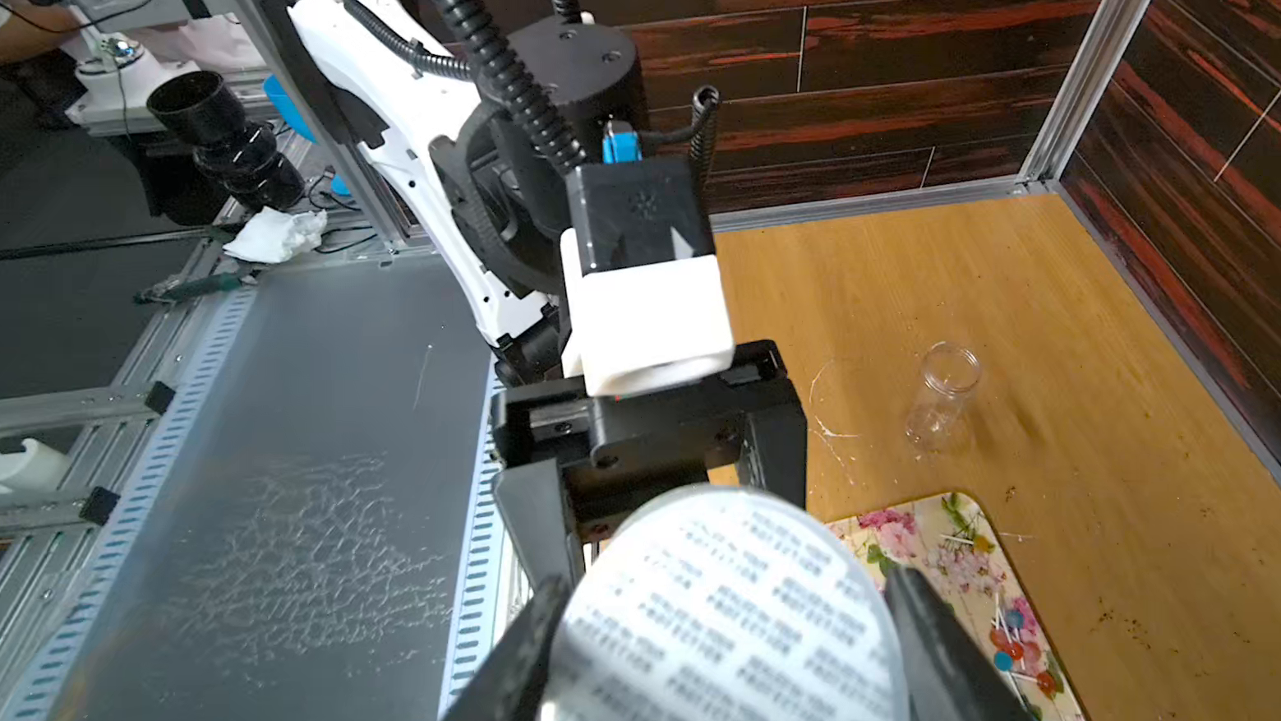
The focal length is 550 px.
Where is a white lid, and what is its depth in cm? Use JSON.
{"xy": [723, 652], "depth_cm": 7.6}
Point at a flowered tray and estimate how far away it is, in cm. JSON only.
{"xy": [931, 535], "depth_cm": 54.4}
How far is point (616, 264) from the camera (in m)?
0.119
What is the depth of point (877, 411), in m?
0.634
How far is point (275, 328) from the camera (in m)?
0.733
